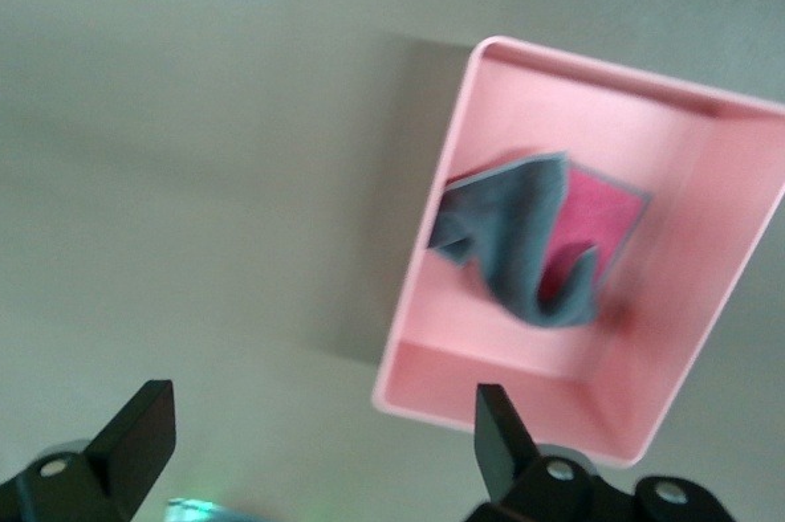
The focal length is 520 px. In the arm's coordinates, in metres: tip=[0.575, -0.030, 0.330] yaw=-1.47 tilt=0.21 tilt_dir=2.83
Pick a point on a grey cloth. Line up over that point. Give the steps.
Grey cloth: at (497, 213)
Going straight down, the gripper lands at: (378, 165)
Error right in the image: about 0.109 m
Error up in the image: about -0.039 m
Image right, in the arm's axes = (cos(yaw), sin(yaw)) = (cos(-1.47), sin(-1.47)) = (0.101, -0.995)
Image up, in the arm's axes = (-sin(yaw), cos(yaw)) = (0.995, 0.101)
Move = error right * image right + error up * image up = 0.109 * (0.101, -0.995) + (-0.039) * (0.995, 0.101) = (-0.028, -0.112) m
New position = tip + move = (0.575, -0.030) + (-0.028, -0.112) = (0.547, -0.142) m
Distance to move = sqrt((-0.028)^2 + (-0.112)^2) = 0.115 m
Lined up already (within 0.02 m)? 0.115 >= 0.02, so no
